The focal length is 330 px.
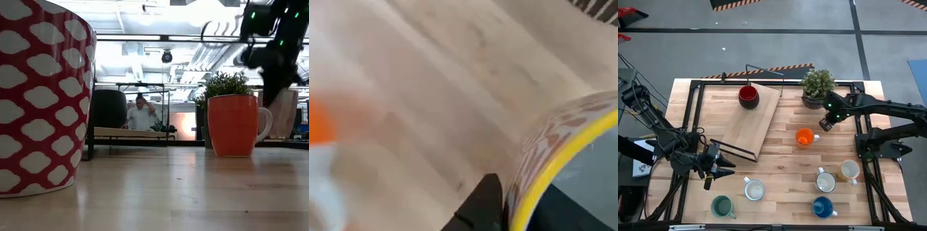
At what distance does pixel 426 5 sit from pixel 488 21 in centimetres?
4.2

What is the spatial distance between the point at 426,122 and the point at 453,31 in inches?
2.47

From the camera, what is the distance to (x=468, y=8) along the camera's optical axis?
21.8 centimetres

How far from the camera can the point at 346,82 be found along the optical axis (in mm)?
226

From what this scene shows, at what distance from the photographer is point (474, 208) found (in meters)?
0.08

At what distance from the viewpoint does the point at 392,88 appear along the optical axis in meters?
0.22

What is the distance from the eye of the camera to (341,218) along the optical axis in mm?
219

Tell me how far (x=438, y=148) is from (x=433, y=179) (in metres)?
0.02

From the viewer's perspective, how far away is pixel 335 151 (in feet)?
0.74

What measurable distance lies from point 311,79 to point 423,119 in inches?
3.26

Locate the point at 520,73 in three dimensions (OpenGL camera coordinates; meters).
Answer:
(0.037, 0.027, -0.212)

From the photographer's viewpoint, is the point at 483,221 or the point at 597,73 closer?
the point at 483,221

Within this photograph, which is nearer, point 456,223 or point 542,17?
point 456,223

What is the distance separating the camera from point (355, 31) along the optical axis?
22.6 centimetres

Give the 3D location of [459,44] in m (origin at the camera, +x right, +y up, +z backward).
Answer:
(-0.002, 0.047, -0.218)

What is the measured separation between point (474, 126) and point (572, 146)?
14.7 cm

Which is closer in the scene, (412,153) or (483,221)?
(483,221)

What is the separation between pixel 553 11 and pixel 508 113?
2.84 inches

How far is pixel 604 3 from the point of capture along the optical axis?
18.0 cm

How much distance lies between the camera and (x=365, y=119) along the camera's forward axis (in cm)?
22.4

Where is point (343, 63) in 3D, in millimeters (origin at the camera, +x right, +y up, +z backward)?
(-81, 35, -227)
